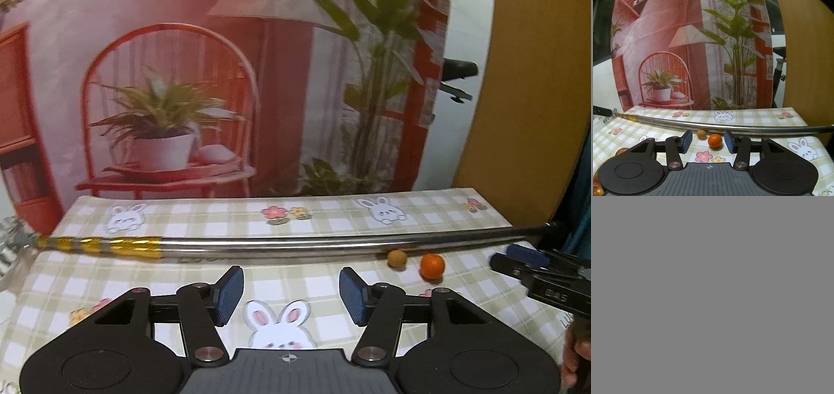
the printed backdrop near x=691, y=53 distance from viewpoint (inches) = 25.6
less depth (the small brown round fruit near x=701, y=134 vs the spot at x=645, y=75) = small brown round fruit near x=701, y=134
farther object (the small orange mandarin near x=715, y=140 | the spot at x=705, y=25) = spot at x=705, y=25
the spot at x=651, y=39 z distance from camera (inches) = 24.8
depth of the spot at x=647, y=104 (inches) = 33.6
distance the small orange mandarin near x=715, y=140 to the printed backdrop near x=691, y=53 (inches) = 22.4
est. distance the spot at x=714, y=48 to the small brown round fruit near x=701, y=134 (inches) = 20.4
